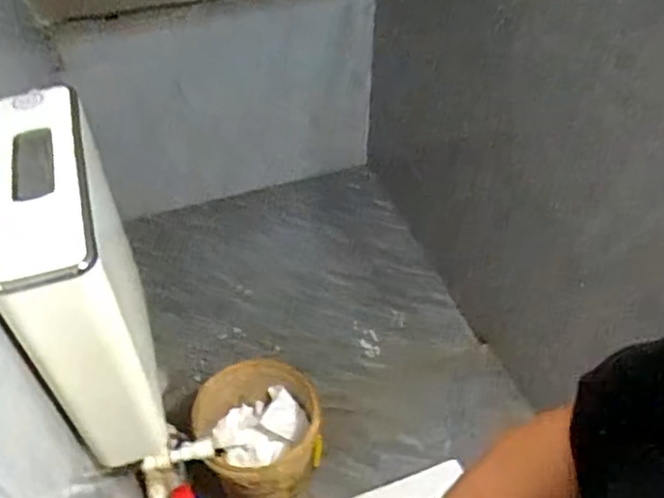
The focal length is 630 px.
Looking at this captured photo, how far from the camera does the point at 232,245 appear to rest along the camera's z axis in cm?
195.6

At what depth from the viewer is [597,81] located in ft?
3.63

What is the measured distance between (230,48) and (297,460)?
1026 mm

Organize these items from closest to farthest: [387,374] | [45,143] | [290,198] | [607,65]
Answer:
[45,143] < [607,65] < [387,374] < [290,198]

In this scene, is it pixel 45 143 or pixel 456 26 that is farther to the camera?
pixel 456 26

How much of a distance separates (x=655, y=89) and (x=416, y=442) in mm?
965

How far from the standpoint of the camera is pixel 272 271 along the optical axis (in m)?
1.91

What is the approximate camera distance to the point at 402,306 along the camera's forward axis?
1857mm

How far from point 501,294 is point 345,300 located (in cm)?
44.5

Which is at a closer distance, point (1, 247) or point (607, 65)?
point (1, 247)

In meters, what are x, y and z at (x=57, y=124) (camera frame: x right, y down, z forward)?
(-0.340, -0.154, 0.777)

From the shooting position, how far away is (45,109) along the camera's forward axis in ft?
2.62

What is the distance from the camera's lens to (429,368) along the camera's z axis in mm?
1729

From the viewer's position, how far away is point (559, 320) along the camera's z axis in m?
1.67

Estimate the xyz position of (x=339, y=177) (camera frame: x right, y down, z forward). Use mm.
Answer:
(26, -245, 2158)

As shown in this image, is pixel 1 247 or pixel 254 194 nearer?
pixel 1 247

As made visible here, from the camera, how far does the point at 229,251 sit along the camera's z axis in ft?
6.36

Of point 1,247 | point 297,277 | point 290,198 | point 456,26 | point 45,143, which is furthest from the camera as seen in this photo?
point 290,198

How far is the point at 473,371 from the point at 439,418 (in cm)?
18.8

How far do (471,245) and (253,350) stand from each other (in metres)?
0.66

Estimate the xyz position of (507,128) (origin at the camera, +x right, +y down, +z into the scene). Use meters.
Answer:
(0.363, -0.249, 1.314)

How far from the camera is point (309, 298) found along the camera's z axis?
1.85m

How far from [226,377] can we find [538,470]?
3.279 ft
